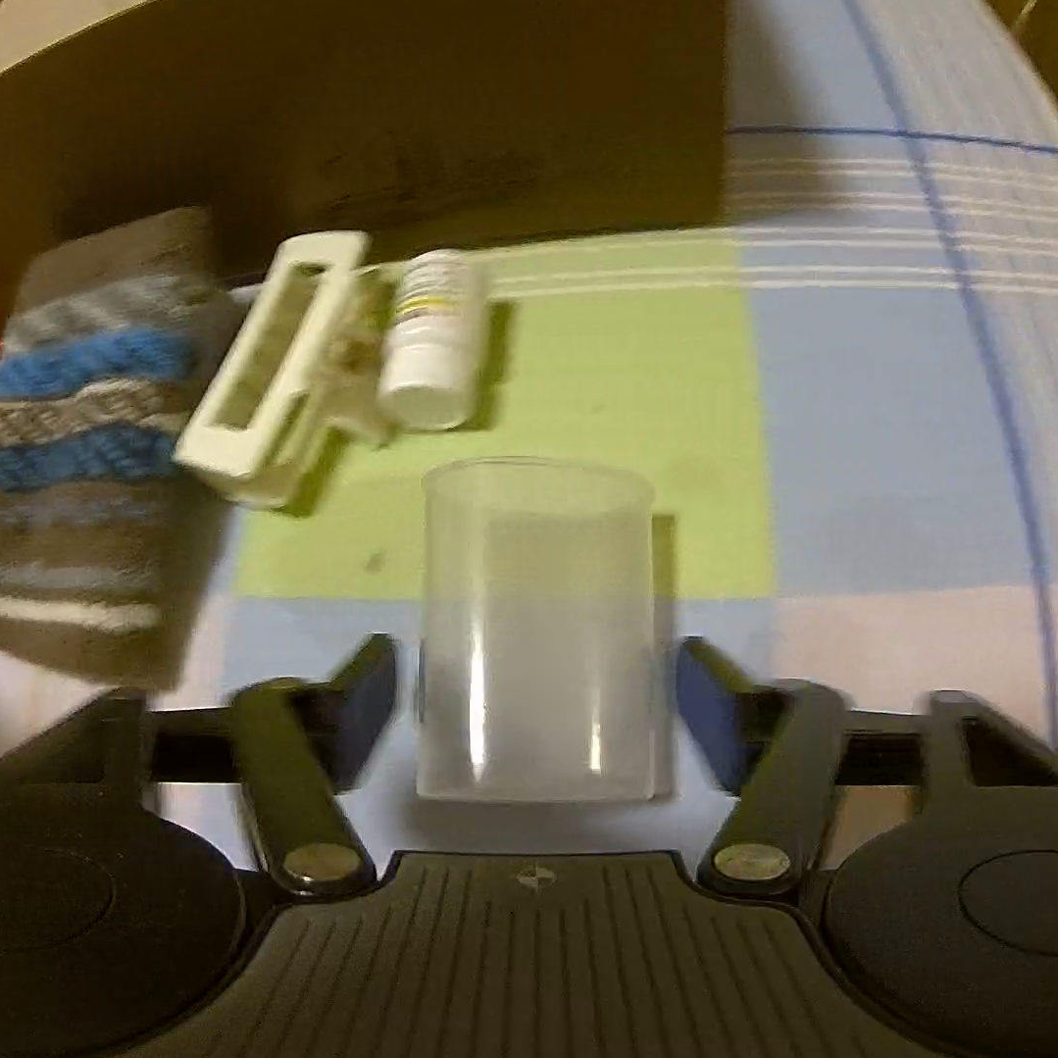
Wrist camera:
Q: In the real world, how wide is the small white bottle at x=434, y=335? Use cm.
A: Approximately 2.8 cm
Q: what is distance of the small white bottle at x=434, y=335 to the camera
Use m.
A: Approximately 0.194 m
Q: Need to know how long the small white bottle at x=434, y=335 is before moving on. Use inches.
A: Approximately 2.1 in
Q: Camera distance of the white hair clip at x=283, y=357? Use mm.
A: Approximately 203 mm
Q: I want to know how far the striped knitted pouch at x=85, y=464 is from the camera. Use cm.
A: Approximately 18.2 cm
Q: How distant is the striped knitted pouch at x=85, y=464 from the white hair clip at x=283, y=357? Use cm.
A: Approximately 6.7 cm
